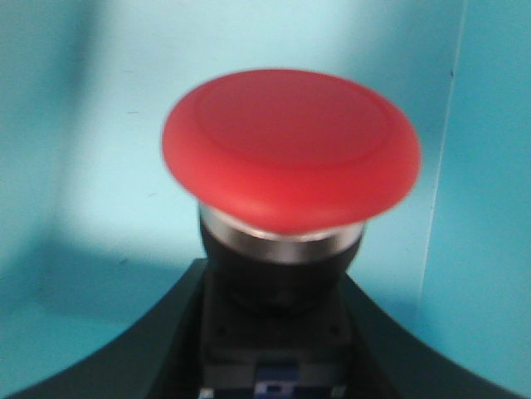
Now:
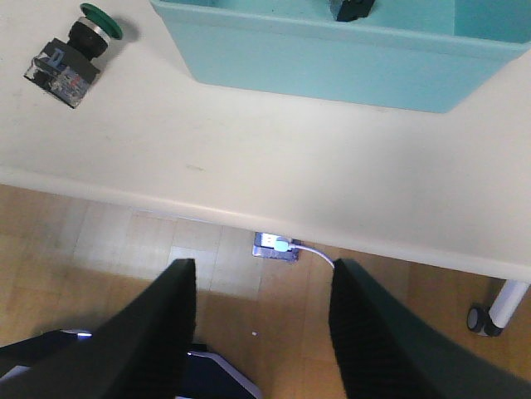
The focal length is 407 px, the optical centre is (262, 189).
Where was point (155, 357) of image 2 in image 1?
on the gripper
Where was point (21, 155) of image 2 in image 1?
out of view
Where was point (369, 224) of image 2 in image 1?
out of view
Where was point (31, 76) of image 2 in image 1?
out of view
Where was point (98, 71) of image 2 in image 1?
out of view
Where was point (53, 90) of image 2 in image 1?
out of view
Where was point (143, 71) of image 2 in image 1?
out of view
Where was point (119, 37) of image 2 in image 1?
out of view
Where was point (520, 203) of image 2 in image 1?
out of view
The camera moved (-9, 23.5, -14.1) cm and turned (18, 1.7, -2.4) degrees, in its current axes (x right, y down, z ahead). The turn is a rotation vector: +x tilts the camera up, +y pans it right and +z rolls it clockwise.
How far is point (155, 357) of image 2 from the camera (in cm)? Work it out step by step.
In image 1: it moves with the camera, so can't triangulate
Depth by eye ≈ 6.7 cm
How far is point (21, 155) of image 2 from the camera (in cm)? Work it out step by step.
In image 1: out of view, so can't triangulate
Depth by eye ≈ 35.1 cm
